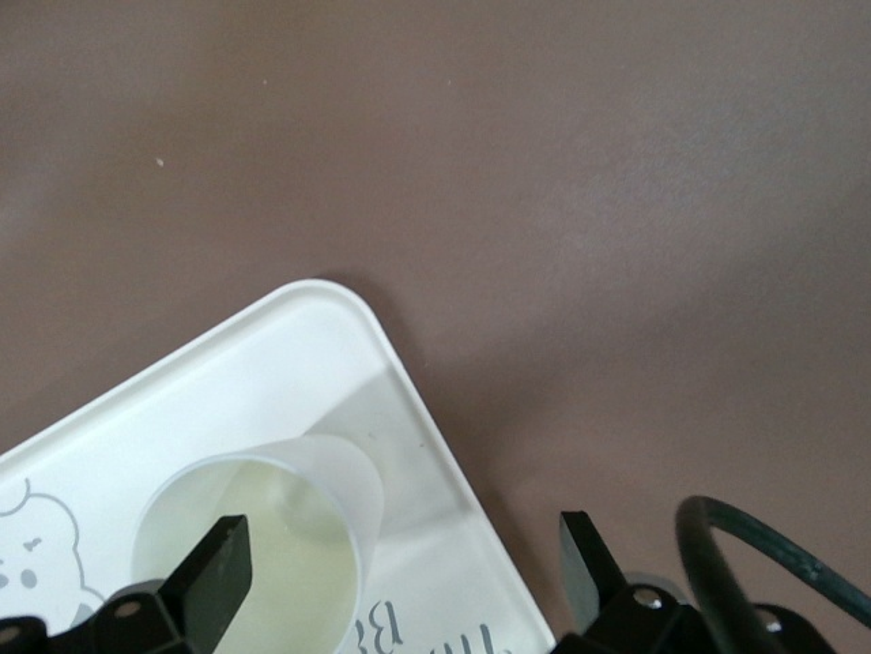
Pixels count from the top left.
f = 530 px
<question>For the cup located at x=301, y=555 to be deleted by the crop, which half of the frame should be trimmed off, right or left?</question>
<answer>left</answer>
<question>Which side border of the image, right or left, has less space between it and the cup located at x=301, y=555?</question>
<answer>left</answer>
<question>Between the tray located at x=304, y=361 and the image centre, which has the larger pixel x-coordinate, the object or the centre?</question>
<answer>the centre</answer>
